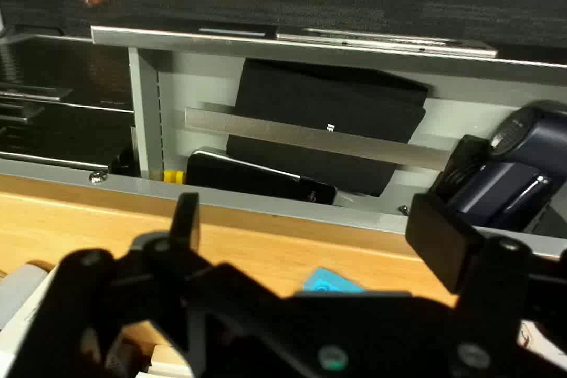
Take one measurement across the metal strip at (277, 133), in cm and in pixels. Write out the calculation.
Actual size ≈ 30.2 cm
Endpoints: (185, 118), (446, 161)
Size in the image = sqrt((446 - 185)^2 + (161 - 118)^2) = 265 px
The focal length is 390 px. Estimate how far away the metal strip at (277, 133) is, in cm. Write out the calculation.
Distance from the camera = focal length * actual size / size in the image = 390 * 30.2 / 265 = 44.4 cm
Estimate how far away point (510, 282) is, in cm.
9.1
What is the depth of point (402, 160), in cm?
43.2
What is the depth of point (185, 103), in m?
0.504
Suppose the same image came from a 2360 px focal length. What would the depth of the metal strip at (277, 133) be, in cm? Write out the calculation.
Distance from the camera = focal length * actual size / size in the image = 2360 * 30.2 / 265 = 269.0 cm
